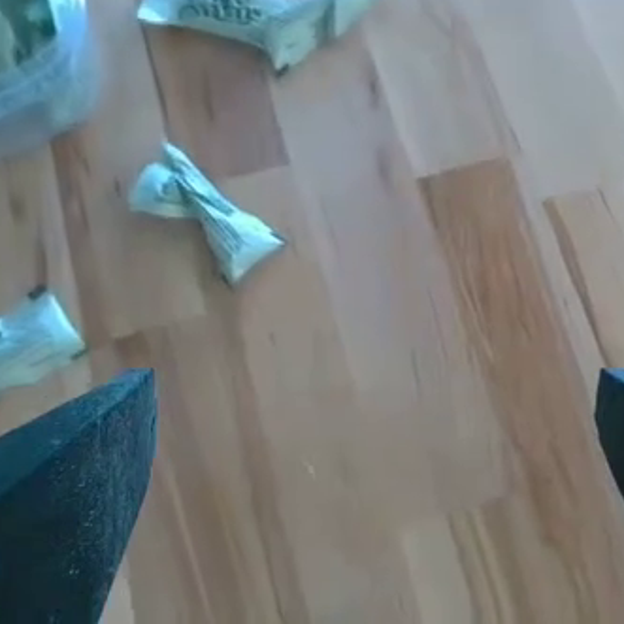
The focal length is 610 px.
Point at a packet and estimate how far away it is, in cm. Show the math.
Position in the image: (174, 193)
Endpoints: (145, 170), (261, 261)
Size in the image = sqrt((261 - 145)^2 + (261 - 170)^2) = 147 px
True size ≈ 5.4 cm
Distance from the camera = focal length * true size / size in the image = 610 * 5.4 / 147 = 22.4 cm
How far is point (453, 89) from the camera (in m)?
0.247
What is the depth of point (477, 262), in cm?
22.7
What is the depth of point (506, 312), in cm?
22.2
